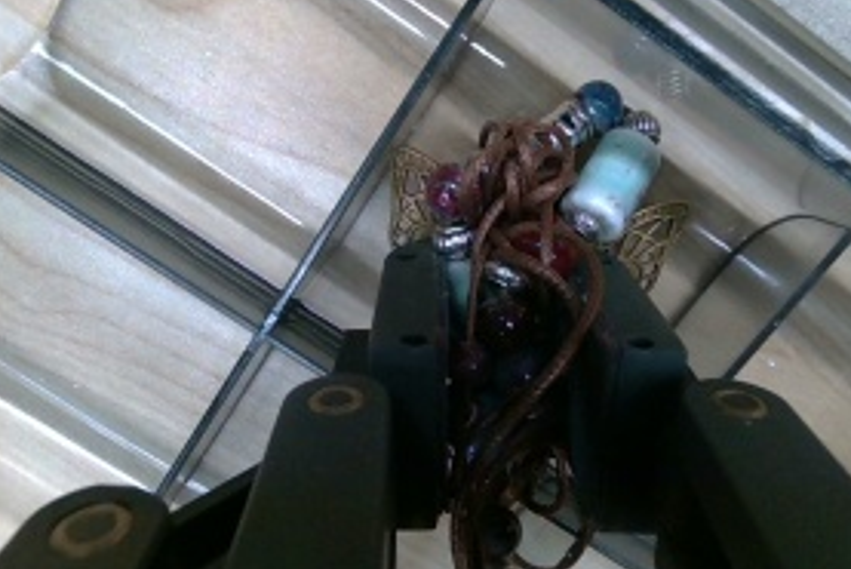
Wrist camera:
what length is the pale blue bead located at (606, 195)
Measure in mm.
It comes to about 14 millimeters.

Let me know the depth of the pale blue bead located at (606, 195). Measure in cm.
8.6 centimeters from the camera.

